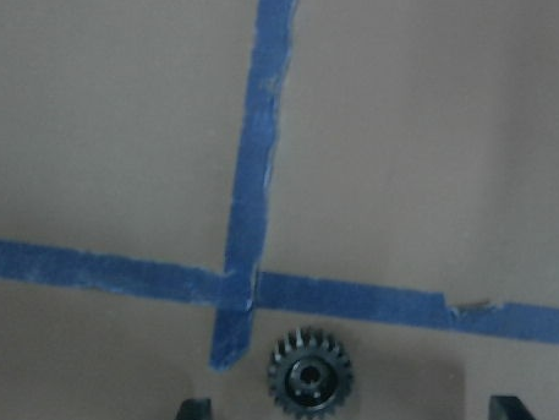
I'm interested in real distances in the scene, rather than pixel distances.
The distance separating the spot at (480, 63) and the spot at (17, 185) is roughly 122 mm.
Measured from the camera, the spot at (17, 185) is 147 mm away.
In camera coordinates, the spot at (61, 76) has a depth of 144 mm.
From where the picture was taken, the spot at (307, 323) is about 151 mm away.
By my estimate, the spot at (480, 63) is 144 mm from the camera.
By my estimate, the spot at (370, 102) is 145 mm from the camera.
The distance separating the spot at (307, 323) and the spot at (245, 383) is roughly 23 mm.
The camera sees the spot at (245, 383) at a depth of 153 mm.
